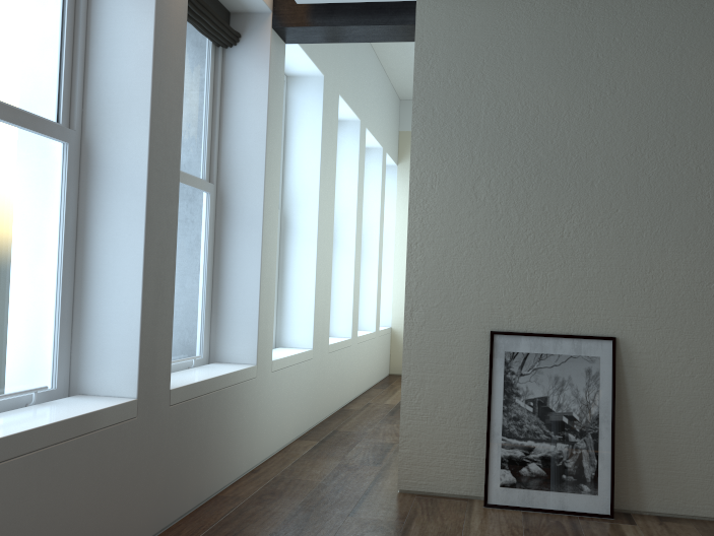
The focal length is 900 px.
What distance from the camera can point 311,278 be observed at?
7.61 metres

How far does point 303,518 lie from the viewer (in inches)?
183

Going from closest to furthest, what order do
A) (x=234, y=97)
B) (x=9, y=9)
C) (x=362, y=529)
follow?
1. (x=9, y=9)
2. (x=362, y=529)
3. (x=234, y=97)

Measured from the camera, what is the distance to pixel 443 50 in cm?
542

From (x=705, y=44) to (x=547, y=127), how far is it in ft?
3.17

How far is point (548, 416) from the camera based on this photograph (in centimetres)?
517

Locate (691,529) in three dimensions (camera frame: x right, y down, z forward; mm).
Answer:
(1766, 1386, 4884)

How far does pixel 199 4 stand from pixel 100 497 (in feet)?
9.52

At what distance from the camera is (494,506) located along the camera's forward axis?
511 centimetres

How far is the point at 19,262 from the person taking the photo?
11.5ft

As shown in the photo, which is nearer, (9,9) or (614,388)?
(9,9)

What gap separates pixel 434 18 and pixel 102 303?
108 inches

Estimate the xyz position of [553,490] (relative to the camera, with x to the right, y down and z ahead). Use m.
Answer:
(1.09, 1.24, 5.09)

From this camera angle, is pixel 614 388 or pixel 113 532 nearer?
pixel 113 532

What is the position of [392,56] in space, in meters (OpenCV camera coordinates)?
(0.41, -2.49, 10.61)

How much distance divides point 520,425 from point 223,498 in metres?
1.72

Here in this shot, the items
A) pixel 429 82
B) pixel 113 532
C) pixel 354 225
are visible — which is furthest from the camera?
pixel 354 225

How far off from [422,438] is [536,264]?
4.02ft

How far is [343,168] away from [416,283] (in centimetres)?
441

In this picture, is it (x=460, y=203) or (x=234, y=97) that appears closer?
(x=460, y=203)

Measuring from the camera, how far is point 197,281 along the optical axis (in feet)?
18.5

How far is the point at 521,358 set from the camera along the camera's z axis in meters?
5.26

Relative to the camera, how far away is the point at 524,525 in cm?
477
